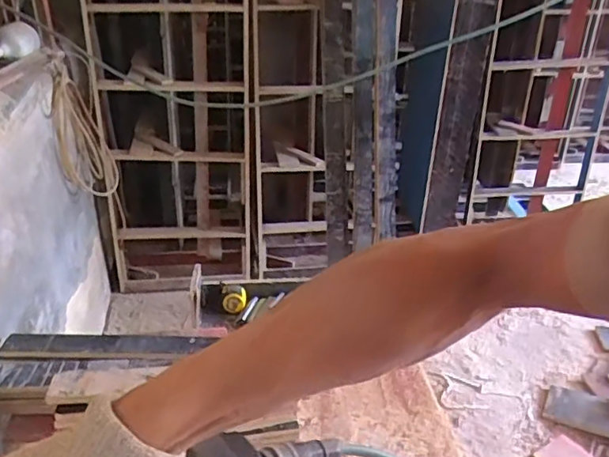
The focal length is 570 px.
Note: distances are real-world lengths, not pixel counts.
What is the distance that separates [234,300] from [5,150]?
61.2cm

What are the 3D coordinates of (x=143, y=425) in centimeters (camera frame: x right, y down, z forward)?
(-8.4, 10.4, 29.9)

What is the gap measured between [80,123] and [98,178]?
0.666 ft

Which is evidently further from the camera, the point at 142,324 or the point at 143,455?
the point at 142,324

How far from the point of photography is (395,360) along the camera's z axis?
1.214 ft

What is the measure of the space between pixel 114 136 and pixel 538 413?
6.193ft

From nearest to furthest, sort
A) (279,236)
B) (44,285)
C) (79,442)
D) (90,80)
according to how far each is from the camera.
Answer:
(79,442), (44,285), (90,80), (279,236)

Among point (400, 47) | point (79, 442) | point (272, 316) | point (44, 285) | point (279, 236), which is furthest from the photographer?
point (279, 236)

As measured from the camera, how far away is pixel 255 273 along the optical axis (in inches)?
99.90

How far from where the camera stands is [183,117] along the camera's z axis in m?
2.084

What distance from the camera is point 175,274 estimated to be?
2.487 metres

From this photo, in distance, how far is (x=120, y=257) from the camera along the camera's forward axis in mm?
2325

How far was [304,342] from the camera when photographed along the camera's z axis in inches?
12.96

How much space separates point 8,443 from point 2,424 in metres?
0.037

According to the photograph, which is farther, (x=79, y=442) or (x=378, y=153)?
(x=378, y=153)

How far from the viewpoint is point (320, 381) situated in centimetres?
35.3

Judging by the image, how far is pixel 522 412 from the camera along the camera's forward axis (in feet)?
6.469

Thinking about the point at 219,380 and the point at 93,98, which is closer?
the point at 219,380

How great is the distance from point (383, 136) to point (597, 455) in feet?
4.226

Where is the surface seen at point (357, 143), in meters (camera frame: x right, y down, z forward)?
(0.194, -0.314, 2.107)

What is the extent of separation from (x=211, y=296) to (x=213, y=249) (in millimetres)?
1079

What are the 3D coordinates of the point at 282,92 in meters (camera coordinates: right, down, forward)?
(-0.076, -0.472, 1.986)

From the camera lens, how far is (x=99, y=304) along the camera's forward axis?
2.135m
